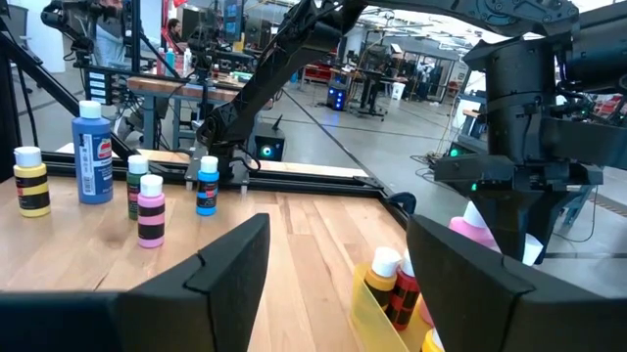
Moving sideways, through which edge could the pink bottle near column 151, row 198 leave the frame only after the longer trip: right or left?
1) left 2) right
2
After a vertical flip of this frame, where would the blue paint bottle near column 90, row 126 appear: right or left?
1) right 2) left
2
If I put my fingers on the left side of the blue paint bottle near column 90, row 126, from the camera's view, are they between the blue paint bottle near column 90, row 126 and the white cap near column 386, row 259?
1) yes 2) no
2
Which way would a fan aimed from the white cap near column 386, row 259 at the pink bottle near column 151, row 198 push the air, left or right as seen by the camera?
1) left 2) right
1
